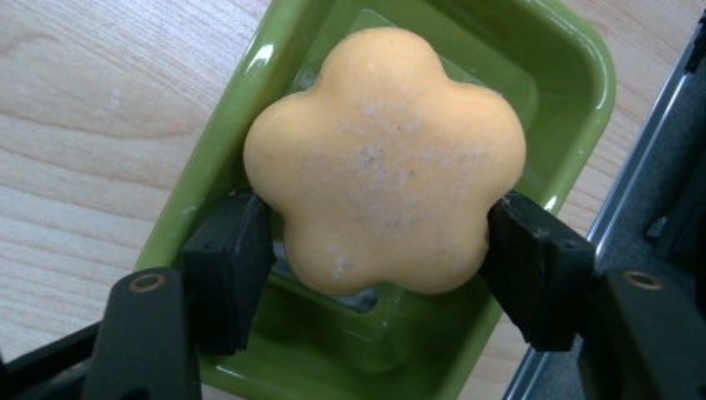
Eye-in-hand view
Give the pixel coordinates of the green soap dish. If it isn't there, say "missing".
575,92
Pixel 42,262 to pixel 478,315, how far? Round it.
13 cm
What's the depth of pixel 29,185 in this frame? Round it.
11 cm
